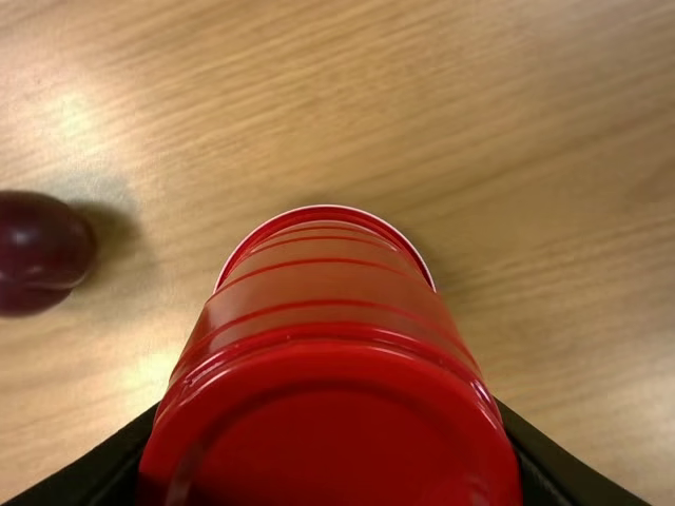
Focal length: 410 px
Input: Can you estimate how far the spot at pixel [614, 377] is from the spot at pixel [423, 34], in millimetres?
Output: approx. 178 mm
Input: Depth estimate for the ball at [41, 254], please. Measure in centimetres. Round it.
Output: approx. 15 cm
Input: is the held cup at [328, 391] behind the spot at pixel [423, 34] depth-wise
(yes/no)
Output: no
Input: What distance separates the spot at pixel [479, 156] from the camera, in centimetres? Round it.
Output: approx. 18 cm
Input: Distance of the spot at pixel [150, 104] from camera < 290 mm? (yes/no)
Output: yes
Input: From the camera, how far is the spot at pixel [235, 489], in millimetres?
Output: approx. 66 mm
